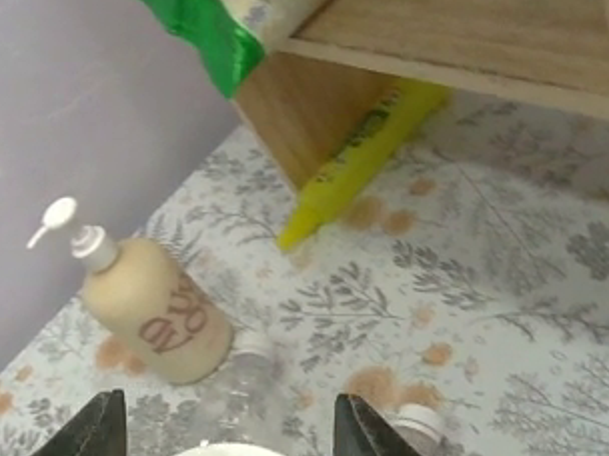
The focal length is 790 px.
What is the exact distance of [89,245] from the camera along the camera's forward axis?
0.57m

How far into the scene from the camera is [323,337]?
62.2cm

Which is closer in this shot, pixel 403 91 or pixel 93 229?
pixel 93 229

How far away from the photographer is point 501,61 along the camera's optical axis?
0.39m

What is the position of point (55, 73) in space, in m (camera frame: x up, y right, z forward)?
(0.152, -0.247, 0.777)

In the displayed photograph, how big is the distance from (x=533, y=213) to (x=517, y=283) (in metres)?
0.07

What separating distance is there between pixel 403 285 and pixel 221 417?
178mm

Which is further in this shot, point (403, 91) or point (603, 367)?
point (403, 91)

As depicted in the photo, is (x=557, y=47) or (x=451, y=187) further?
(x=451, y=187)

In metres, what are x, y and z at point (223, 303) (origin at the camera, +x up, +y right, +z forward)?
(-0.068, -0.074, 0.704)

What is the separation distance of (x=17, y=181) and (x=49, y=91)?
0.10m

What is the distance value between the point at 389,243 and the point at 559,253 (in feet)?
0.46

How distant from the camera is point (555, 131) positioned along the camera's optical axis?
0.66 metres

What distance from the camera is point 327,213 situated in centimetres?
70.3

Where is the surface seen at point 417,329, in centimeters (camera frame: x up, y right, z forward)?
(-7.5, 8.3, 58.5)

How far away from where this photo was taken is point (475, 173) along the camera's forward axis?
0.67 metres

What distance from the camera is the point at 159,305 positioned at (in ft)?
1.95

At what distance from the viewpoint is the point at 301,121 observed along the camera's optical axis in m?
0.71

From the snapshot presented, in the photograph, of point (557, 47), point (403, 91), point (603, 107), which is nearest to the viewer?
point (603, 107)

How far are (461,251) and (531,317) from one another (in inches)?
3.43

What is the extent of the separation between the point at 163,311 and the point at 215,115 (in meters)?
0.36

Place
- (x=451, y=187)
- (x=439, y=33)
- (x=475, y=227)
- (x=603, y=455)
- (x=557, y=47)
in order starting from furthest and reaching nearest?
(x=451, y=187) → (x=475, y=227) → (x=603, y=455) → (x=439, y=33) → (x=557, y=47)

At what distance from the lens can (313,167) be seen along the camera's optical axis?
0.73 metres
